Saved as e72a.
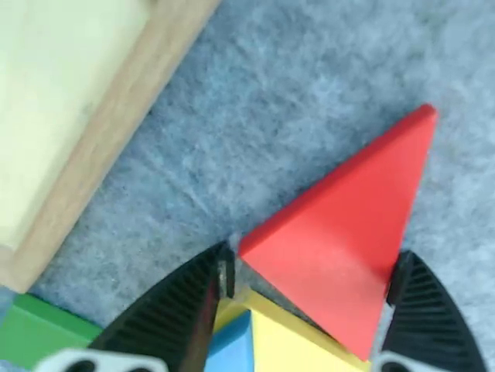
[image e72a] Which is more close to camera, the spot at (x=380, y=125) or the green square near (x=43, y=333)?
the spot at (x=380, y=125)
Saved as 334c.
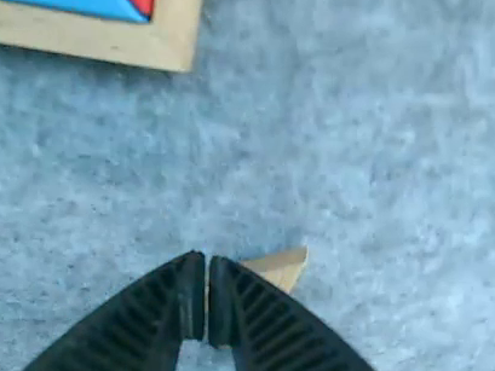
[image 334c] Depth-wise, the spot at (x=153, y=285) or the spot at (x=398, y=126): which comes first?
the spot at (x=153, y=285)
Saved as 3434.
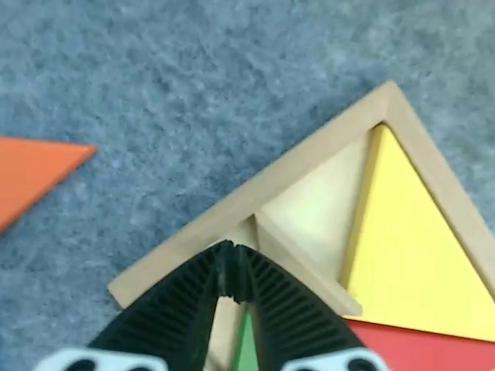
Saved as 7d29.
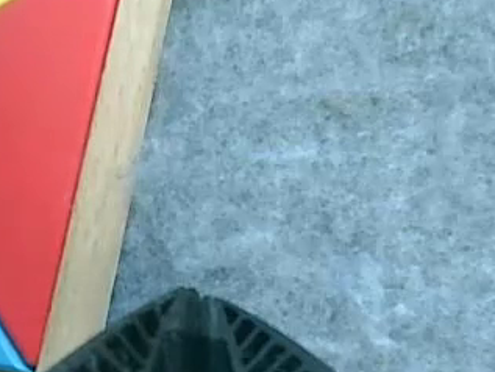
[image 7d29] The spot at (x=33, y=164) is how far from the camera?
14.2 centimetres
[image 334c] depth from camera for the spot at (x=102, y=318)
10.0 centimetres
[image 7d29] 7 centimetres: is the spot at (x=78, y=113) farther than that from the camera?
yes
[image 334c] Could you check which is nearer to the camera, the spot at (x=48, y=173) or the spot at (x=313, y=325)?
the spot at (x=313, y=325)
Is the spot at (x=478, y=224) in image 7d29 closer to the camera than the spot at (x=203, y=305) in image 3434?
no
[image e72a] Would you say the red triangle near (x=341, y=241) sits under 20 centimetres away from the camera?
yes
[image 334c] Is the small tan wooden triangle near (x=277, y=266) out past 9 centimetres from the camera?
yes
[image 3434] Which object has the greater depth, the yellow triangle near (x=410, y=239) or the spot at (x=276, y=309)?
the yellow triangle near (x=410, y=239)
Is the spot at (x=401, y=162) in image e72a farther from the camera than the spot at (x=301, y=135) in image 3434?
no
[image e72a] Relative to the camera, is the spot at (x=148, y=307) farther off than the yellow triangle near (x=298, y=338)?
no
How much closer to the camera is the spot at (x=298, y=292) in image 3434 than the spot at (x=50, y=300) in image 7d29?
3.9 centimetres
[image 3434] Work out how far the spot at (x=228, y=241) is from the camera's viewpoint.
12.1 centimetres
